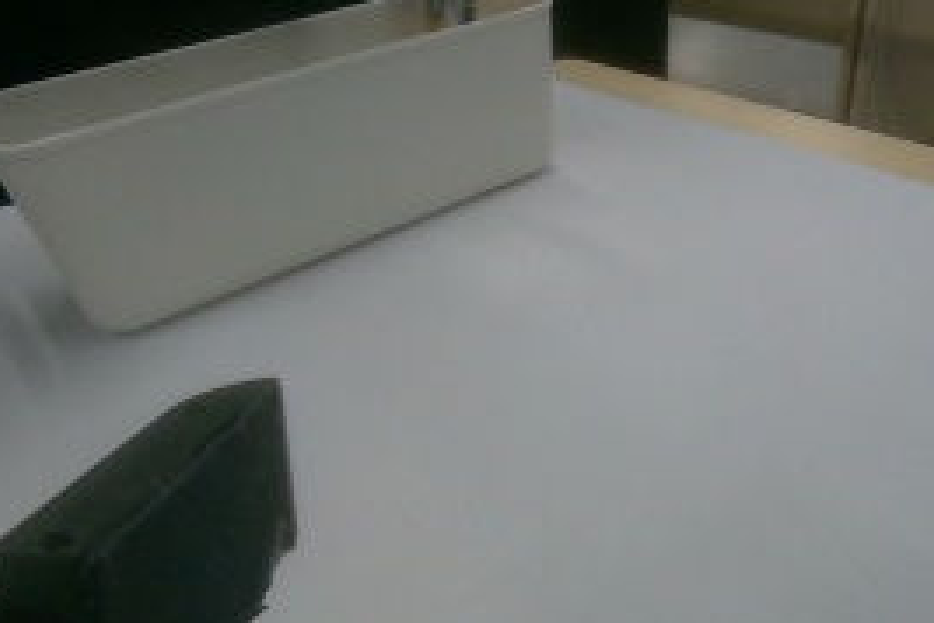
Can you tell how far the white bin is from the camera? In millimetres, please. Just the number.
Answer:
331
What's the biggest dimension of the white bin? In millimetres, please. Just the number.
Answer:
259
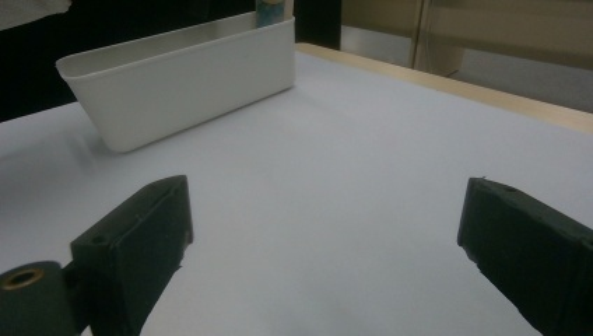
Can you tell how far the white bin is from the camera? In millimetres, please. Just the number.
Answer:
329
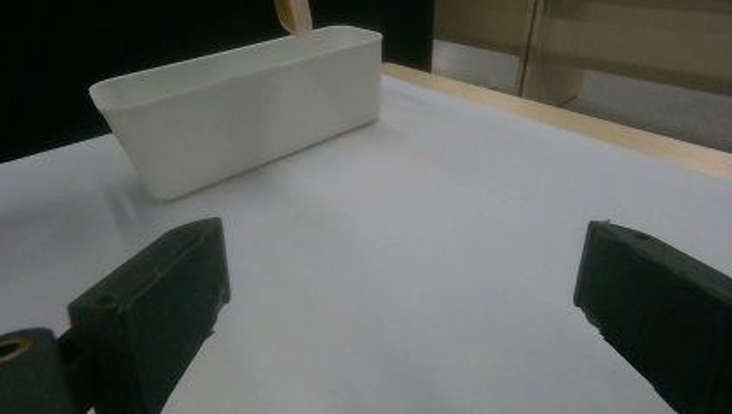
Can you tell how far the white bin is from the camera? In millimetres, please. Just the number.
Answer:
327
